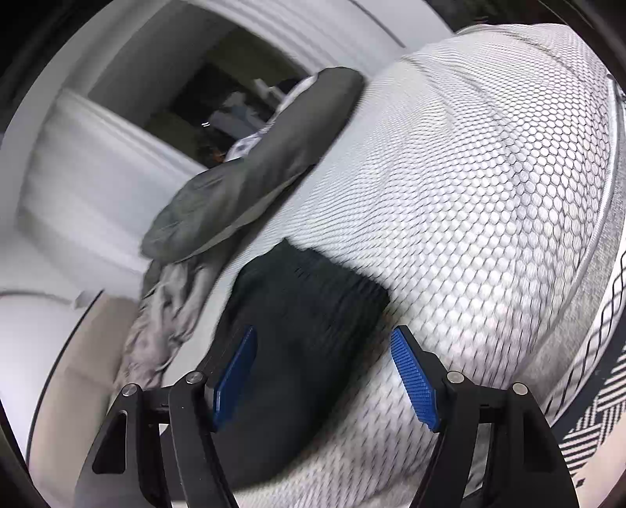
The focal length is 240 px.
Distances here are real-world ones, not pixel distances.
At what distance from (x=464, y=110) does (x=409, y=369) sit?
26.3cm

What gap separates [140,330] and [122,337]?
74.9 cm

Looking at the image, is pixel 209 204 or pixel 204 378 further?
pixel 209 204

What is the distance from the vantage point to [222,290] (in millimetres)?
624

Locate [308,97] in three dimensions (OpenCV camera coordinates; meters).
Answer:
(-0.031, -0.455, 0.531)

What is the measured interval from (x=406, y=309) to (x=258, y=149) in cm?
51.4

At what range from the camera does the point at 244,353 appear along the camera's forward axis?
9.3cm

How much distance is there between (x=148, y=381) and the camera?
2.555 feet

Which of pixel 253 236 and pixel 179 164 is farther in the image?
pixel 179 164

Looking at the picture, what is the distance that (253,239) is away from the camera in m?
0.601

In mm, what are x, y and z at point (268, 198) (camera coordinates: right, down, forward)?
(-124, -163, 555)

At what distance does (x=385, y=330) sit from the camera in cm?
16.1

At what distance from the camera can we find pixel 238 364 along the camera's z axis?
8.5cm

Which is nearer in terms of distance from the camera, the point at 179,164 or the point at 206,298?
the point at 206,298

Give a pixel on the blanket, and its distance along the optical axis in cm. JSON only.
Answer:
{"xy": [250, 184], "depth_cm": 52.0}

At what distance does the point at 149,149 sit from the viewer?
1270 millimetres

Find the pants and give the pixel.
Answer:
(297,332)

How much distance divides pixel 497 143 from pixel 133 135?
79.35 inches

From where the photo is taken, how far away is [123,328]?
1.368 m
